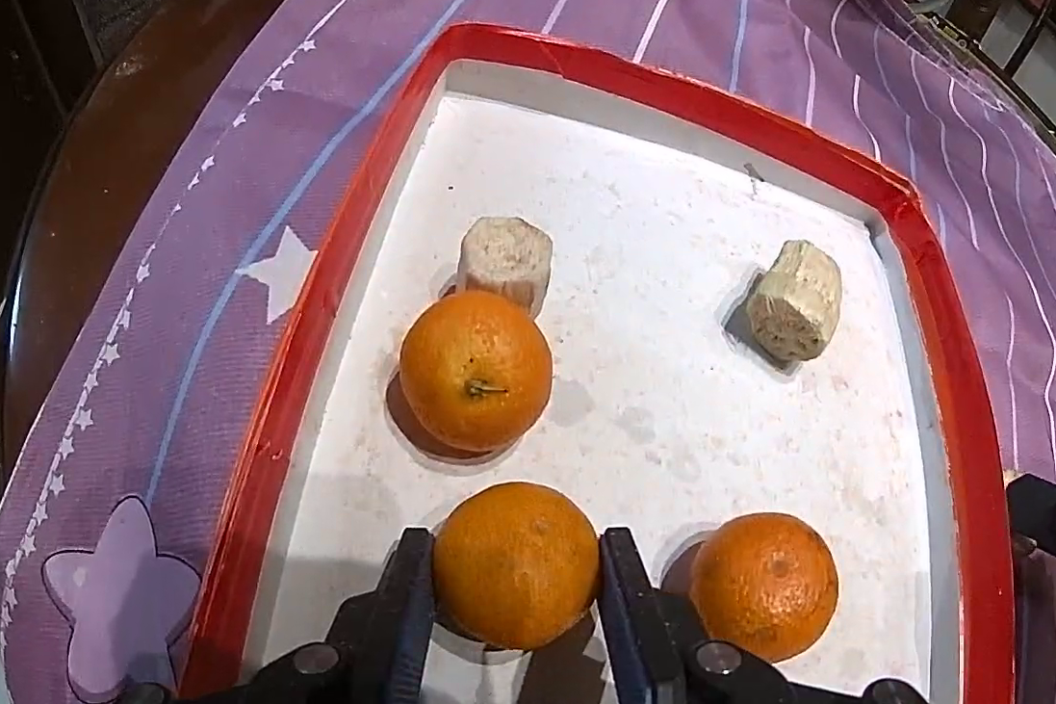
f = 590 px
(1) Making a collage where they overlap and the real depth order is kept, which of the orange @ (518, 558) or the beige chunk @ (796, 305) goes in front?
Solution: The orange.
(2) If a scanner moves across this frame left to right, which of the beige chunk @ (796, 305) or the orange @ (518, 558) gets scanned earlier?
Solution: The orange.
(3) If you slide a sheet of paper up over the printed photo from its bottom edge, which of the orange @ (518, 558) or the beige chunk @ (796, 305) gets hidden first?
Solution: The orange.
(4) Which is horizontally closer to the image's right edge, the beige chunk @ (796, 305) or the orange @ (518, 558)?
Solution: The beige chunk.
